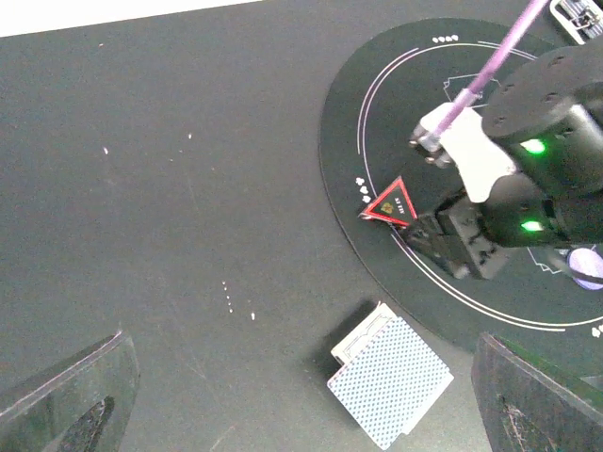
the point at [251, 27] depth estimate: 47 cm
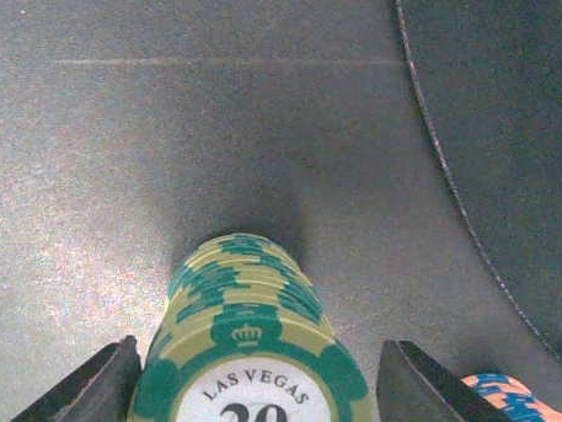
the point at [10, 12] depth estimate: 12 cm
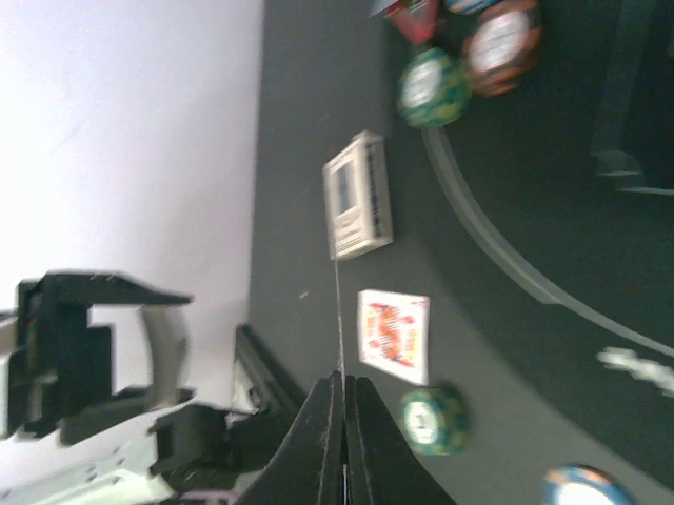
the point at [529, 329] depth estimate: 21 cm
